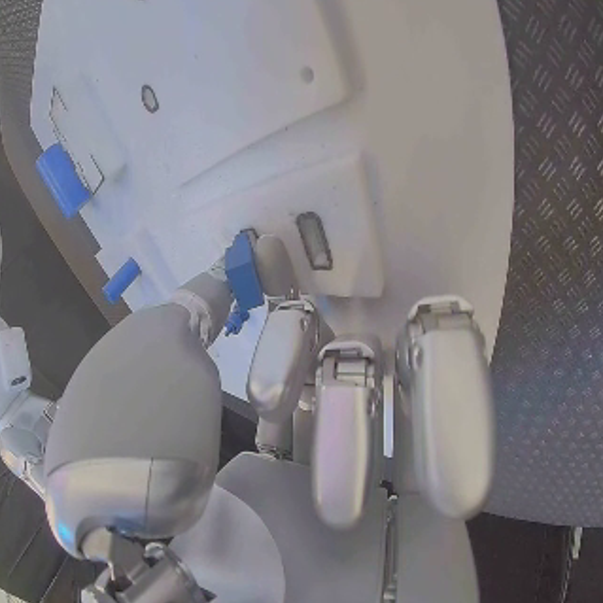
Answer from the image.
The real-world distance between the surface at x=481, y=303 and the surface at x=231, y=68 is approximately 12.5 cm.
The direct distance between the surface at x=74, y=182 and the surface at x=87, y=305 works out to 77.7 cm.
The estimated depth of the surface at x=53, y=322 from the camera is 61.8 cm.
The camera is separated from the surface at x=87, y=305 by 71.2 cm.
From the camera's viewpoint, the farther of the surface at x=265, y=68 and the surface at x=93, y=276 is the surface at x=93, y=276.
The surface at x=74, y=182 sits 17.4 cm from the camera.
